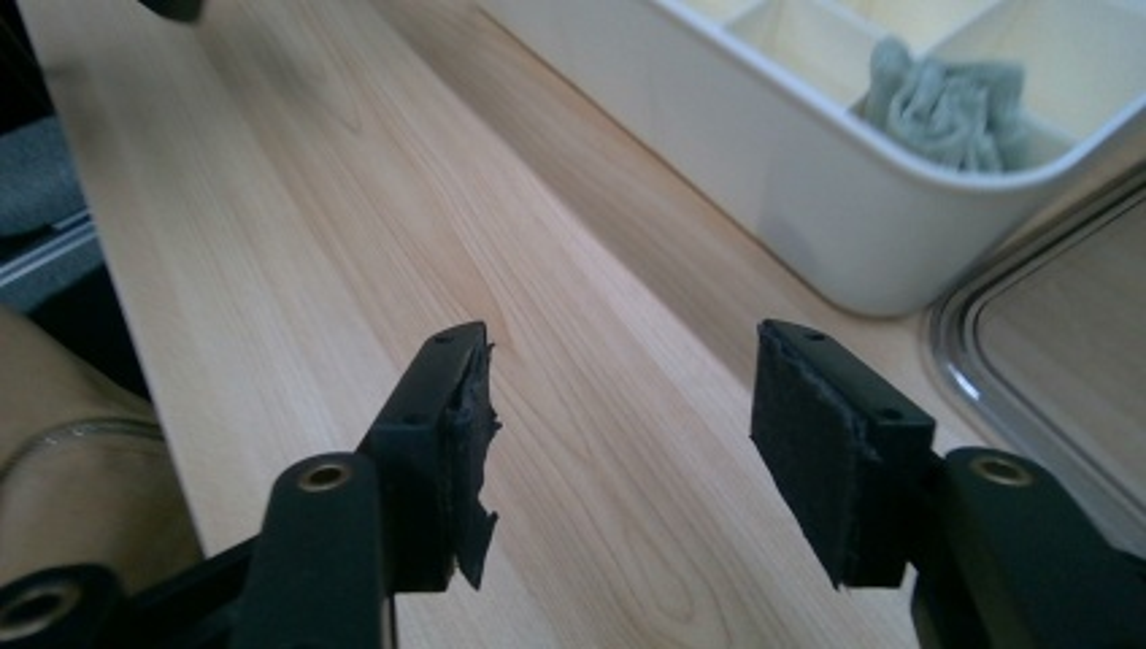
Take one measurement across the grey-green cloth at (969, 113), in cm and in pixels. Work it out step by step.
Actual size ≈ 4.5 cm
Edge pixels: (870, 92), (1026, 125)
Size in pixels = sqrt((1026 - 870)^2 + (125 - 92)^2) = 159 px
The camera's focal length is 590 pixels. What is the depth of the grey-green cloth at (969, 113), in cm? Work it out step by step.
Distance = focal length * actual size / size in pixels = 590 * 4.5 / 159 = 16.7 cm
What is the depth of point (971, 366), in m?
0.188
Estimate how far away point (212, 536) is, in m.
0.194
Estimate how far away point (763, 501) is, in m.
0.177
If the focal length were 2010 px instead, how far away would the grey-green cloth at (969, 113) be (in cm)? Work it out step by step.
Distance = focal length * actual size / size in pixels = 2010 * 4.5 / 159 = 56.9 cm
